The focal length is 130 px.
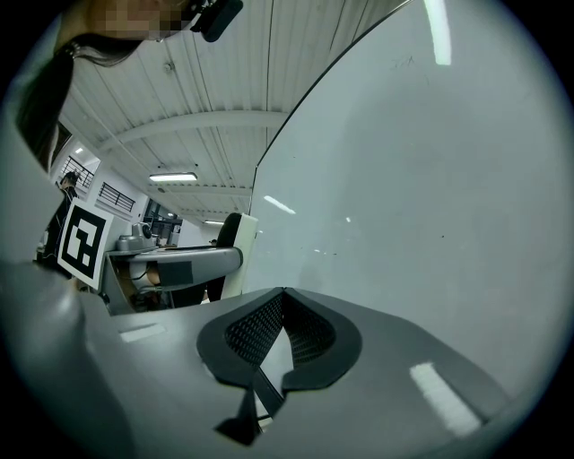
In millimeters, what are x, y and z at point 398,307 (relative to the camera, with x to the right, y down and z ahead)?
(103, 75, 95)

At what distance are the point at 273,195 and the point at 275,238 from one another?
13.5cm

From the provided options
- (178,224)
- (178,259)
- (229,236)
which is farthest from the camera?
(178,224)

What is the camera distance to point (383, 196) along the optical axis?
0.420 ft

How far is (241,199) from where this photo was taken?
3.201 metres

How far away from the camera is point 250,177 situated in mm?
2494

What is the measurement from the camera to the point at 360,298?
5.13 inches

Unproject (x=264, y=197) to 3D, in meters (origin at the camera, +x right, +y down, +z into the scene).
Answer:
(-0.087, -0.108, 0.483)

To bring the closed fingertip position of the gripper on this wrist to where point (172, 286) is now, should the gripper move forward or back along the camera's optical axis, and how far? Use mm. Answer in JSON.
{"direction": "back", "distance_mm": 19}

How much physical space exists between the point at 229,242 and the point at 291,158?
292 mm

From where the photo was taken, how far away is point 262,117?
4.094ft

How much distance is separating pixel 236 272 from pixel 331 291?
12.4cm

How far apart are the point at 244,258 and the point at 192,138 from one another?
2339 mm

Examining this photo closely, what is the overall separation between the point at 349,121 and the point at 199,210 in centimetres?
447.9

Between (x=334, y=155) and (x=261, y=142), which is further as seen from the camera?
(x=261, y=142)

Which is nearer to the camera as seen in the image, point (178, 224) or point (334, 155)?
point (334, 155)

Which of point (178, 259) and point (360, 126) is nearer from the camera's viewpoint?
point (178, 259)

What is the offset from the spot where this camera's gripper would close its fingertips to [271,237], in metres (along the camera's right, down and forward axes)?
(-0.038, -0.026, 0.260)

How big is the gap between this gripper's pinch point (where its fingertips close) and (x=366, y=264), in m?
0.098

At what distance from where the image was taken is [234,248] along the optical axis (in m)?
0.124

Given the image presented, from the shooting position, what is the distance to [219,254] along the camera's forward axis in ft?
0.363

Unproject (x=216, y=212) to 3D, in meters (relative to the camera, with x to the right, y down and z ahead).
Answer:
(-2.165, -0.437, 3.827)

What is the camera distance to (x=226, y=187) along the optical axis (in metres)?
2.847

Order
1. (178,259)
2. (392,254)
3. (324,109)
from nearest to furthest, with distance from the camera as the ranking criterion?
(178,259)
(392,254)
(324,109)

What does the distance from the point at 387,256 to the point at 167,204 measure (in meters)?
4.614

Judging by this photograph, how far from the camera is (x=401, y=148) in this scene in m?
0.110

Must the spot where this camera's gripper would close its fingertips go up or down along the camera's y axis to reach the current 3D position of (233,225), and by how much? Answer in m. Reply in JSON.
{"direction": "up", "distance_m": 0.055}
